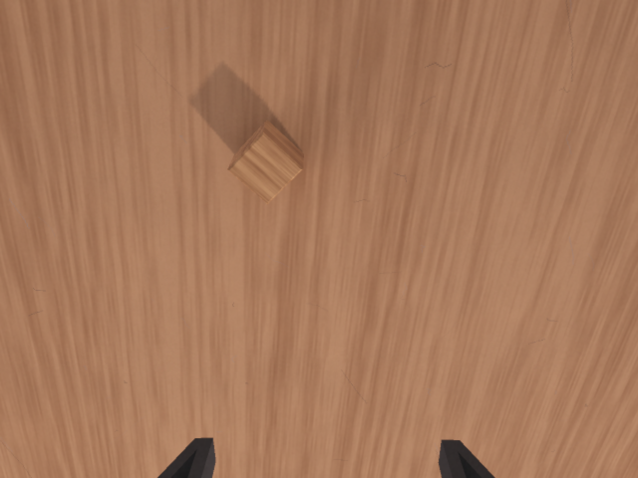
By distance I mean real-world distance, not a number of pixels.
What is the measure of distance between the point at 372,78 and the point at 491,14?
0.078m

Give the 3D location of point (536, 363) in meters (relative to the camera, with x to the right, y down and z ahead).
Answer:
(0.181, 0.104, 0.420)

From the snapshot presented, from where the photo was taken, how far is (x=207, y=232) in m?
0.362

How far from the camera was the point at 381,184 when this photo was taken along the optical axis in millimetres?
348

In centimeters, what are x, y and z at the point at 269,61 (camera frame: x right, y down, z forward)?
(-3.0, -10.9, 31.0)

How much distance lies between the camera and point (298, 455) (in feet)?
1.525

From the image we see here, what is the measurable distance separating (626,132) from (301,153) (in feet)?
0.704

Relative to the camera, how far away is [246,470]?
1.551 feet

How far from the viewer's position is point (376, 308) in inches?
15.48

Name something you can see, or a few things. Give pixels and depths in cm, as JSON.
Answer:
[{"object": "block", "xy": [266, 162], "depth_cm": 30.5}]

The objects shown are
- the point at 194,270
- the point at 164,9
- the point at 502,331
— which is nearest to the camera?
the point at 164,9

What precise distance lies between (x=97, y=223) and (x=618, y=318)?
40.3 centimetres

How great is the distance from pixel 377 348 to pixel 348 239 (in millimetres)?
102

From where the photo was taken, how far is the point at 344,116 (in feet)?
1.070

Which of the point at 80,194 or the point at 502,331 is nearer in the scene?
the point at 80,194

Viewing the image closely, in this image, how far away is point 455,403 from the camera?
43.9 cm

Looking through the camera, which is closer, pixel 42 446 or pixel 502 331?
pixel 502 331

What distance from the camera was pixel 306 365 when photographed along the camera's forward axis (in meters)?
0.418
